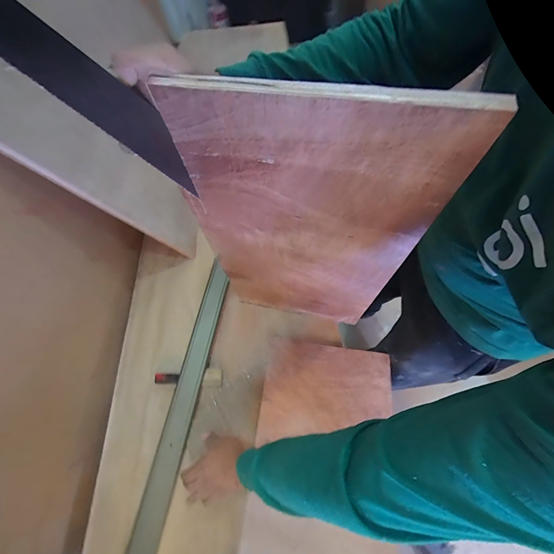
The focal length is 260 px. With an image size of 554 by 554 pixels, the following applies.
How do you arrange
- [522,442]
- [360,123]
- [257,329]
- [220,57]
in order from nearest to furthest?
1. [522,442]
2. [360,123]
3. [257,329]
4. [220,57]

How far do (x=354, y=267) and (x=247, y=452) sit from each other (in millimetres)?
362

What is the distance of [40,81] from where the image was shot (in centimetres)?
16.1

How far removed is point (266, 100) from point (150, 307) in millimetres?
691

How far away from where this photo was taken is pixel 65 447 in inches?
24.24

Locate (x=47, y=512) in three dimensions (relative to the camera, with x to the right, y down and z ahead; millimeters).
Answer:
(-494, 508, 568)

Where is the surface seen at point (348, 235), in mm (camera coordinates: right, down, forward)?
(102, -60, 375)

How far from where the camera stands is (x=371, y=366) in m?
0.670

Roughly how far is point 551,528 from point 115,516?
71.1 centimetres

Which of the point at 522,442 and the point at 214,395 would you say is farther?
the point at 214,395

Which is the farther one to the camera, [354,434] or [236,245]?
[236,245]

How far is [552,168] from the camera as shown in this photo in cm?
20.6

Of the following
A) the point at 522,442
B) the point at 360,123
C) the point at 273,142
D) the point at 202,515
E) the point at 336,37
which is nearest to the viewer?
the point at 522,442

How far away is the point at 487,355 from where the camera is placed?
0.479m

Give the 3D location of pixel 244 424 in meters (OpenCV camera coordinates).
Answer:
(-0.079, 0.357, 0.638)

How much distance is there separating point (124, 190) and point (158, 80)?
0.459 metres

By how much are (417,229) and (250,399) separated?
1.809ft

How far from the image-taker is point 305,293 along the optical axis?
0.614 m

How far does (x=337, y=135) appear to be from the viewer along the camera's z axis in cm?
24.4

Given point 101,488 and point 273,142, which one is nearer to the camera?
point 273,142

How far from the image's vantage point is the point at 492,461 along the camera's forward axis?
0.173 metres

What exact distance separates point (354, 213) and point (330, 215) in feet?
0.098

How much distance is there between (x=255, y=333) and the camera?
749mm
